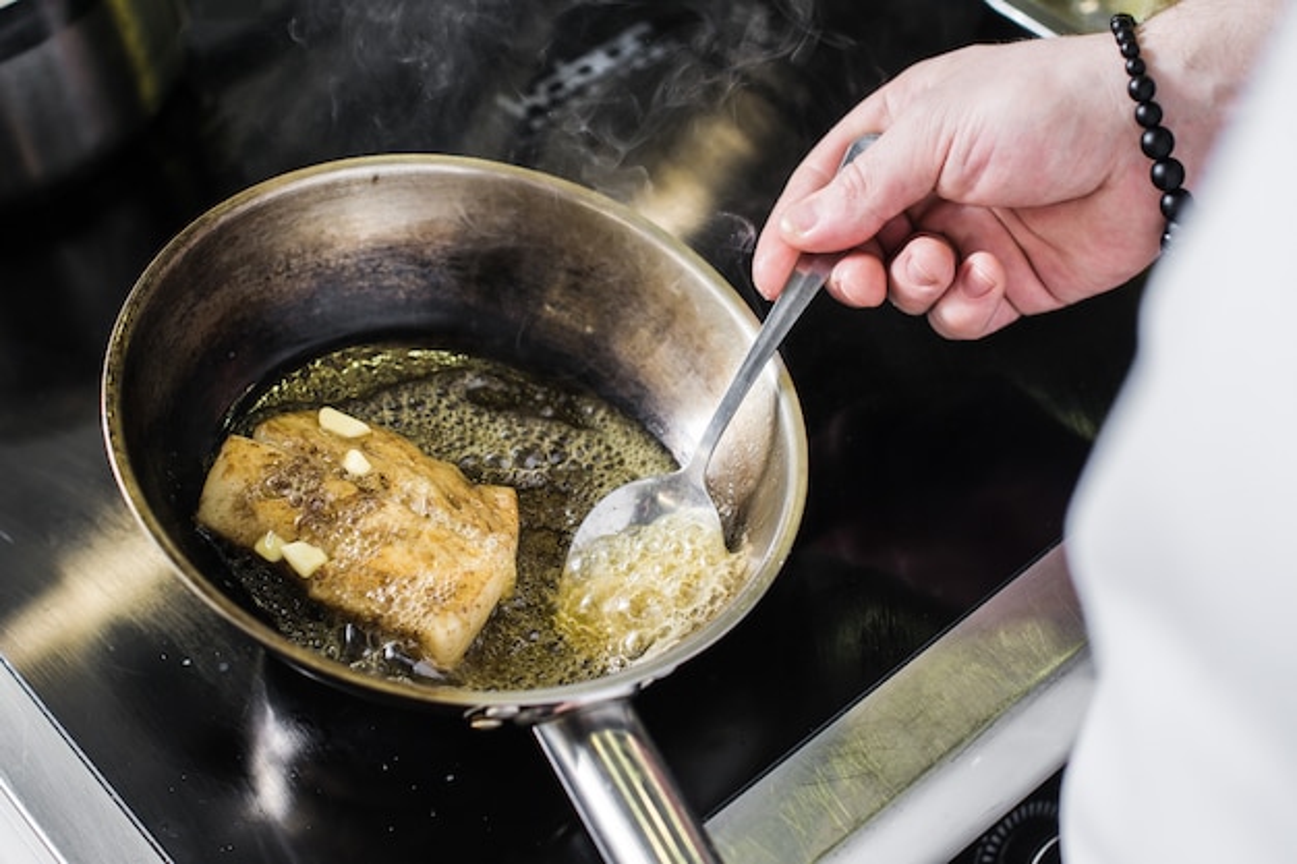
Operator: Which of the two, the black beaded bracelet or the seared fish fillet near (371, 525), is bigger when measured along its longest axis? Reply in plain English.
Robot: The seared fish fillet is physically larger.
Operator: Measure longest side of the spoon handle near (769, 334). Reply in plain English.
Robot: It comes to about 0.122 metres.
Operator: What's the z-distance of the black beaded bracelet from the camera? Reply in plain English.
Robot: Depth: 0.707 metres.
